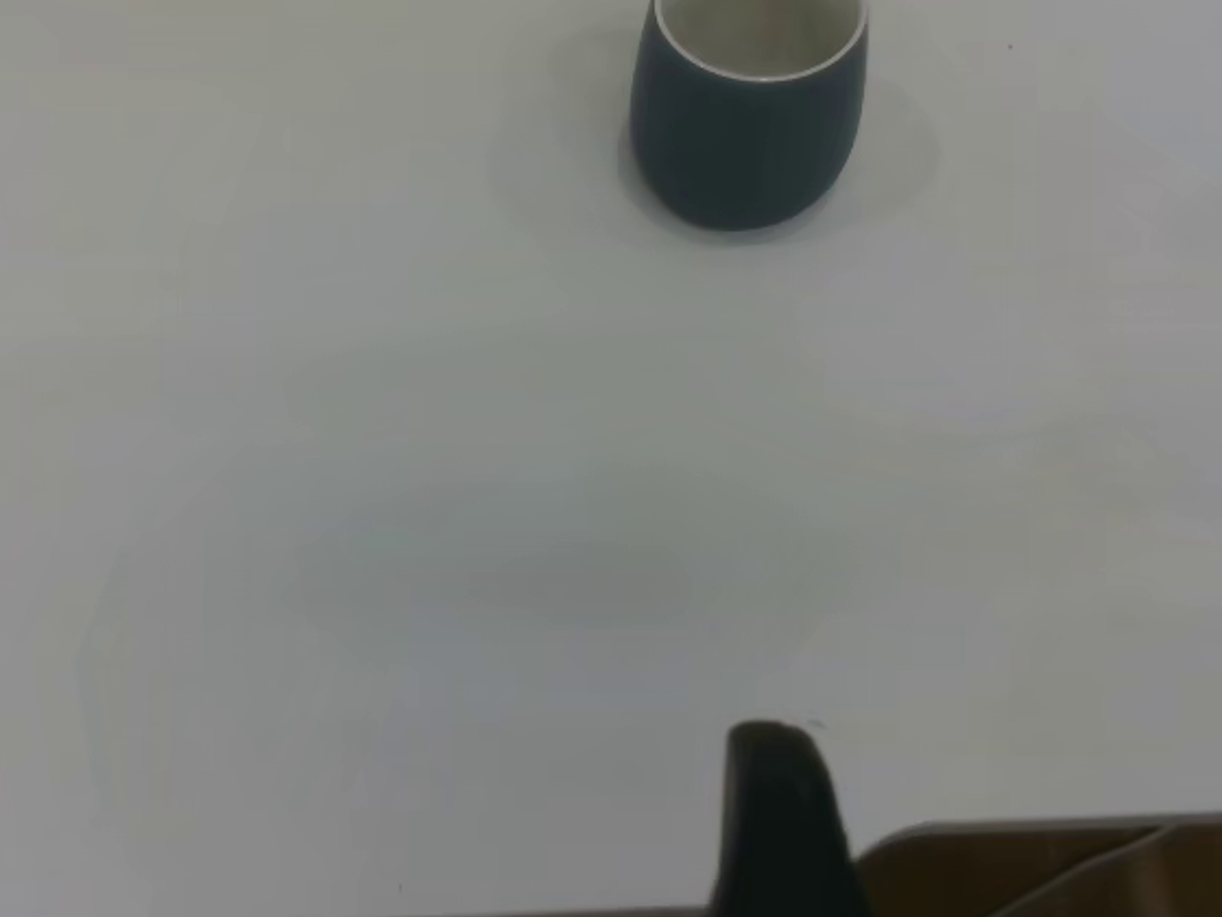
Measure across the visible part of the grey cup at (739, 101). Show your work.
Actual size: about 8.8 cm
Edges: (631, 101), (863, 101)
Size in the image = 863 - 631 = 232 px
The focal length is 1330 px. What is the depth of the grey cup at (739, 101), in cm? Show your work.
Distance from the camera = focal length * actual size / size in the image = 1330 * 8.8 / 232 = 50.4 cm
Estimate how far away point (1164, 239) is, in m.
0.552
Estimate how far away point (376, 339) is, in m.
0.538
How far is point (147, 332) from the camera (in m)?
0.541
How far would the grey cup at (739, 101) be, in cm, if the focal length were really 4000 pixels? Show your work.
Distance from the camera = focal length * actual size / size in the image = 4000 * 8.8 / 232 = 151.7 cm
